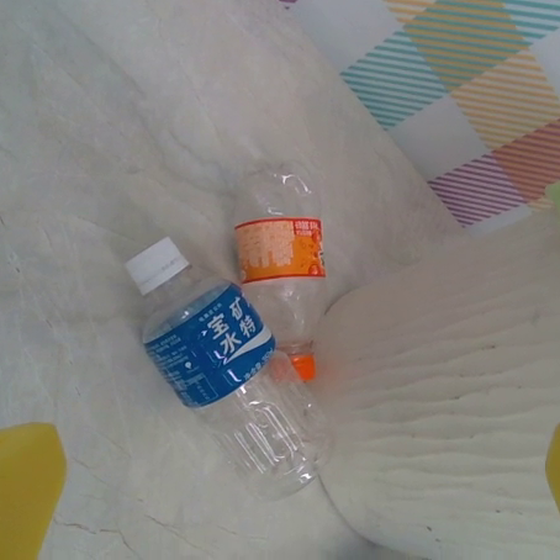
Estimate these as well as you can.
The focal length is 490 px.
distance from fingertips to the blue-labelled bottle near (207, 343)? About 16.7 cm
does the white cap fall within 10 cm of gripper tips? No
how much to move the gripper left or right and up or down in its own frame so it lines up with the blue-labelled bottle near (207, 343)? 4.9 cm to the left, 7.5 cm down
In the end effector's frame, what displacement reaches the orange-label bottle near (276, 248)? 1.7 cm to the left, 6.1 cm down, 23.1 cm forward
